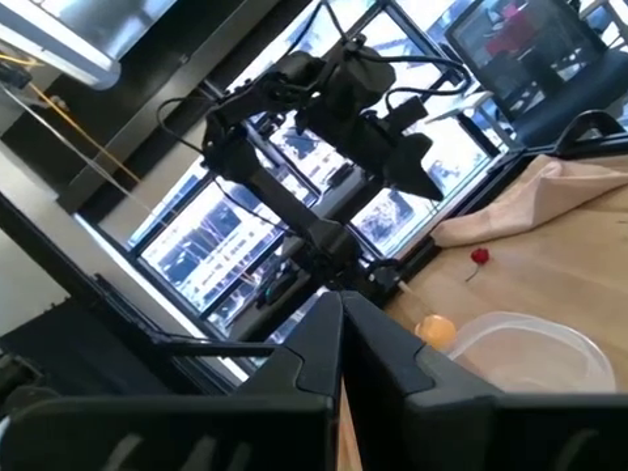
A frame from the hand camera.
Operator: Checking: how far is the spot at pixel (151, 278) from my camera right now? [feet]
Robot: About 11.0 feet.
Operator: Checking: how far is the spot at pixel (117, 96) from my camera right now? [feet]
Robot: About 10.3 feet.
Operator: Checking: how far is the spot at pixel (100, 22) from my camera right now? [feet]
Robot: About 8.4 feet.
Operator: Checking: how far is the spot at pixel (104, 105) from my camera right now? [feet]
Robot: About 10.3 feet.
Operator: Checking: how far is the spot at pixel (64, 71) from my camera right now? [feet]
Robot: About 7.5 feet.
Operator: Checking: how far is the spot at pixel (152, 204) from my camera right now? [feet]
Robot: About 10.9 feet.
